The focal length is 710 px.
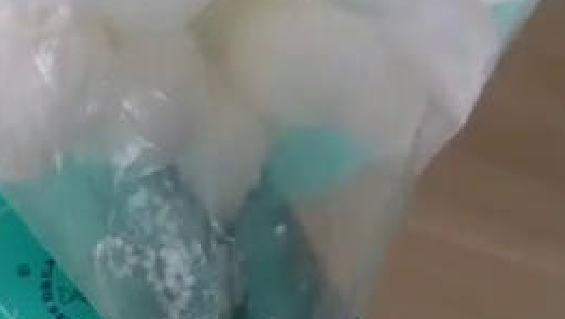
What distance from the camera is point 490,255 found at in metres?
0.523

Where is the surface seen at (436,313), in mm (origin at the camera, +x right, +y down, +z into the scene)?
(100, 103, 488)

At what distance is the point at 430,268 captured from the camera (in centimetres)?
49.9

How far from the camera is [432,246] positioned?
50.6cm

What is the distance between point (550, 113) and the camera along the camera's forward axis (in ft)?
1.938

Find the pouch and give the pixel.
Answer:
(193,48)

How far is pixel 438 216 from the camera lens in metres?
0.518

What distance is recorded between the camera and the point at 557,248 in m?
0.545

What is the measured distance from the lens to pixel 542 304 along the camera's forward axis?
0.522 metres

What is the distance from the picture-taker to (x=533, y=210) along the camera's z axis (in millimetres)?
552
